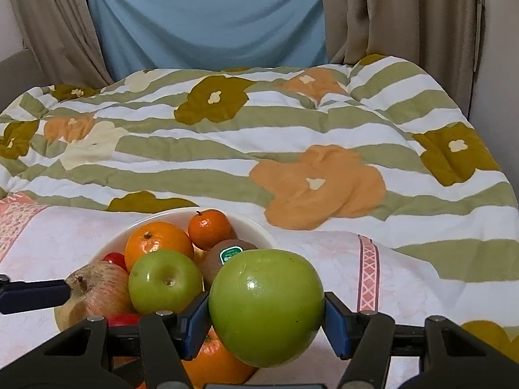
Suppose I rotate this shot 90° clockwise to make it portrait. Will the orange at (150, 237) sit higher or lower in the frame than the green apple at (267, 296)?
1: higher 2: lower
1

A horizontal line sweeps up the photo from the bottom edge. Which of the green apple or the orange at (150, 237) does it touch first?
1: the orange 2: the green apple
2

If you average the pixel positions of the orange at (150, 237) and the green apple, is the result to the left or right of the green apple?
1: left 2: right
1

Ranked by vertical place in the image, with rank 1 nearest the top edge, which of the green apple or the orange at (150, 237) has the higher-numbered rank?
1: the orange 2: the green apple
2

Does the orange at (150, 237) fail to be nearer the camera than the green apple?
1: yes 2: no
1

